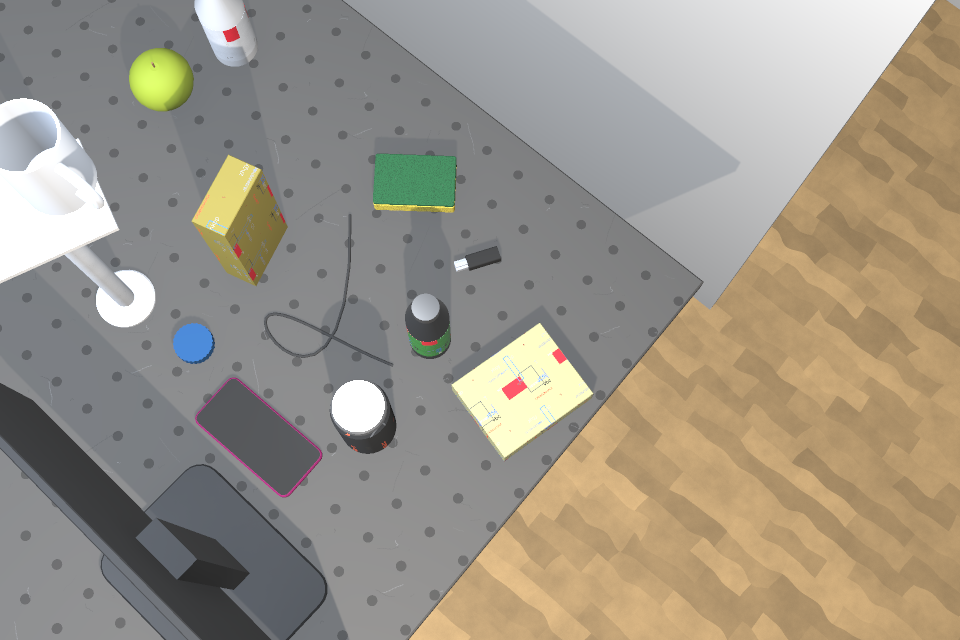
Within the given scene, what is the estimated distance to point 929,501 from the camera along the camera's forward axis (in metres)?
2.297

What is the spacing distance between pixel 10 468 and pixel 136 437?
147mm

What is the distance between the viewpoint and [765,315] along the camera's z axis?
2385mm

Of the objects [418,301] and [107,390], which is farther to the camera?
[107,390]

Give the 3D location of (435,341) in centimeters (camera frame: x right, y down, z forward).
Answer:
(-5.0, 2.4, 136.6)

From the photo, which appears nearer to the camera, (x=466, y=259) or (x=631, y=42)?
(x=466, y=259)

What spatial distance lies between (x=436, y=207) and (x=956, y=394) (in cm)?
133.2

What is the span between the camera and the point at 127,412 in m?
1.429

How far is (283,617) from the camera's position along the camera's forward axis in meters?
1.363

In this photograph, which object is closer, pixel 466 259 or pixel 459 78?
pixel 466 259

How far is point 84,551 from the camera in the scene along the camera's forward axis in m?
1.390

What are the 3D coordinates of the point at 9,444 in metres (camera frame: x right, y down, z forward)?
(-0.387, 0.102, 1.007)

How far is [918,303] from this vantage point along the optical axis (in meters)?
2.393

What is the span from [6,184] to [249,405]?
392 millimetres

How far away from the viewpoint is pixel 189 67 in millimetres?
1491

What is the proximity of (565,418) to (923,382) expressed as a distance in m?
1.192

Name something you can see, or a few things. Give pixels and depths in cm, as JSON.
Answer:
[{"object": "jar", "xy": [363, 416], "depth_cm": 129.4}, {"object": "mug", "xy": [32, 147], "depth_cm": 114.9}]

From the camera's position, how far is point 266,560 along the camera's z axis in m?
1.378
